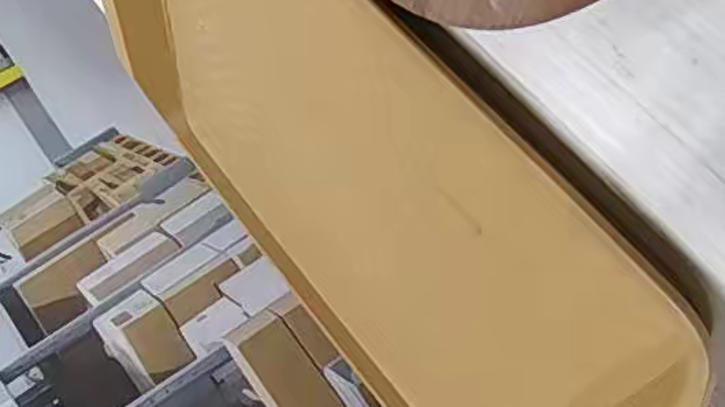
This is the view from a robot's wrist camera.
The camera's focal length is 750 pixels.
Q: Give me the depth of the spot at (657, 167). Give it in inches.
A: I'd say 8.8 in.
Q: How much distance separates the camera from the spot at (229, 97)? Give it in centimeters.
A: The spot at (229, 97) sits about 41.6 cm away.
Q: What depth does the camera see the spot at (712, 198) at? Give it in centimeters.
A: 21.0 cm, roughly.
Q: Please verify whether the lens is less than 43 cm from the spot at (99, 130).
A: no
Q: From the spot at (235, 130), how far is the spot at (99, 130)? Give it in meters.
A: Somewhere around 0.400 m.
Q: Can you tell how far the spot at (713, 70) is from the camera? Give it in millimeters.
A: I'd say 194 mm.
